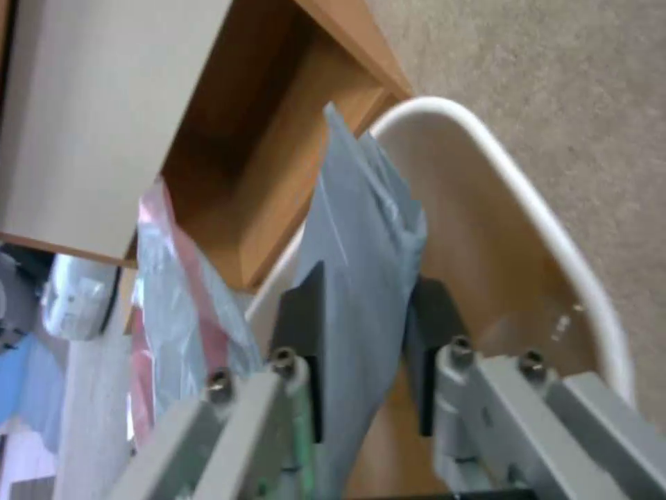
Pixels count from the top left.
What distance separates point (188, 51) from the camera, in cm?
36.9 cm
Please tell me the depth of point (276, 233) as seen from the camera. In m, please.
0.603 m
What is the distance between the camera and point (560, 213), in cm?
35.7 cm
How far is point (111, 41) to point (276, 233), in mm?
324 mm
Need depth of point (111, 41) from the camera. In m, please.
0.334 m
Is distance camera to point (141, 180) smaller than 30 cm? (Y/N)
N
